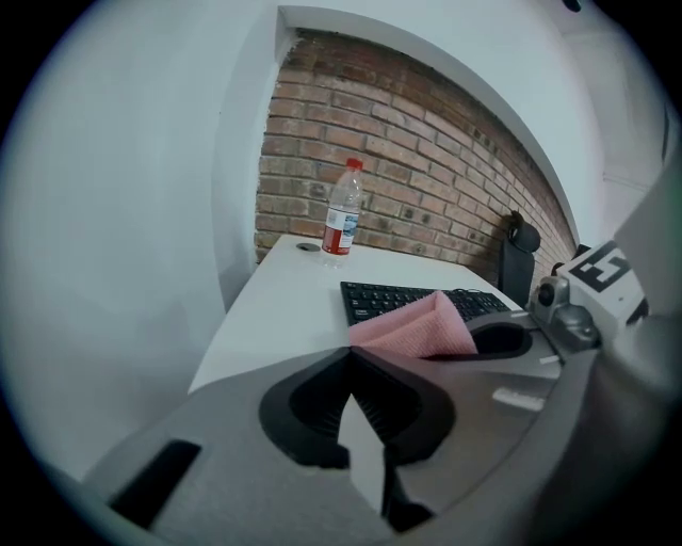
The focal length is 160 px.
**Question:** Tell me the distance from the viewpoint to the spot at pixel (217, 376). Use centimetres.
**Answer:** 10.8 cm

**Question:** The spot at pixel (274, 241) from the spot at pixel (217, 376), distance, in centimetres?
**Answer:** 46.0 cm

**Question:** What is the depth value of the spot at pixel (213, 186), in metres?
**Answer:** 0.255 m

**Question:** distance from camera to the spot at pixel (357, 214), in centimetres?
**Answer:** 31.7 cm

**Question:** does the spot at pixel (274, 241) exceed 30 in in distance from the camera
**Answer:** no

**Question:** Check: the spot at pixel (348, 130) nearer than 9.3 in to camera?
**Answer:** no

